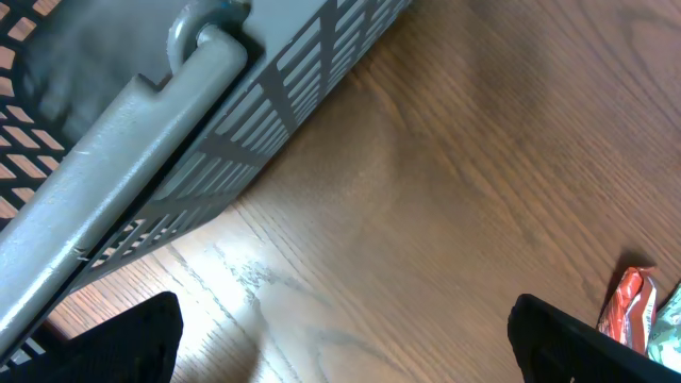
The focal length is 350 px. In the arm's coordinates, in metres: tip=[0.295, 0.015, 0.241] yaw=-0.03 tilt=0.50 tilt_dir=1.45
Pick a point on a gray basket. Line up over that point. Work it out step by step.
Gray basket: pixel (69, 113)
Spot straight below the gripper: (328, 236)
Error right in the image ≈ -0.250 m
Error up in the image ≈ 0.117 m
Image right, in the arm's axes = (cos(yaw), sin(yaw)) = (cos(-0.03), sin(-0.03)) = (1.000, -0.030)
Image up, in the arm's axes = (-sin(yaw), cos(yaw)) = (0.030, 1.000)
Move = error right × image right + error up × image up = -0.250 × (1.000, -0.030) + 0.117 × (0.030, 1.000) = (-0.246, 0.124) m
Goal = tip + move = (0.295, 0.015) + (-0.246, 0.124) = (0.049, 0.139) m
Distance to move = √((-0.246)² + 0.124²) = 0.275 m
Lined up before moving (within 0.02 m)? 0.275 ≥ 0.02, so no
